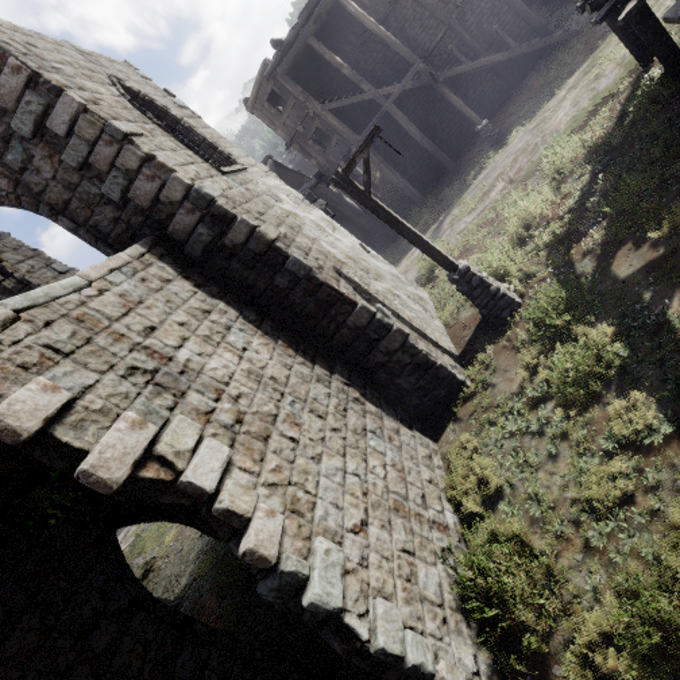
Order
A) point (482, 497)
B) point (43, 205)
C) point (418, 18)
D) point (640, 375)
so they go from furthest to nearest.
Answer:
point (418, 18) → point (43, 205) → point (482, 497) → point (640, 375)

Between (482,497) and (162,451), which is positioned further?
(482,497)

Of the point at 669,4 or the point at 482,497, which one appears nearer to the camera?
the point at 482,497

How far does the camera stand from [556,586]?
222 inches

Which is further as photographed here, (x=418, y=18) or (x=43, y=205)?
(x=418, y=18)

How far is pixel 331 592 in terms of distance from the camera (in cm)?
462

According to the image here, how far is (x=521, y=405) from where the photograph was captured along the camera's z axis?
800 cm

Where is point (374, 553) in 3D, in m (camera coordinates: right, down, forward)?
(0.46, 2.65, 5.61)

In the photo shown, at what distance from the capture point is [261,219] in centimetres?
878

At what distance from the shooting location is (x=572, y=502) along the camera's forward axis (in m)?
6.13

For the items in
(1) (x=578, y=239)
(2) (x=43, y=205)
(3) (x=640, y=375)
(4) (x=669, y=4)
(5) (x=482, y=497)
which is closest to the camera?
(3) (x=640, y=375)

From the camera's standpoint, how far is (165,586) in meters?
17.3

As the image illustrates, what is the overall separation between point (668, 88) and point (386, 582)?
42.8ft

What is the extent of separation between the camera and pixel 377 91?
20588 millimetres

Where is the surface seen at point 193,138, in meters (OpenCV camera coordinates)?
(-3.70, -5.18, 10.95)

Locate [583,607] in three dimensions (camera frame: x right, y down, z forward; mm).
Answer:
(2929, 3180, 5222)

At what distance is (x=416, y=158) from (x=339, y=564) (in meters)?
23.2

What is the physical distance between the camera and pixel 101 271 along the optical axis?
642 centimetres

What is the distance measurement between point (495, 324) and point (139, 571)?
57.1 ft

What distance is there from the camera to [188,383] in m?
5.82

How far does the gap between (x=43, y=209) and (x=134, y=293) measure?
3.28m

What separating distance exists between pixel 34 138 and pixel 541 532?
10.4 meters

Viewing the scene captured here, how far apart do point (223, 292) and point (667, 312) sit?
764cm
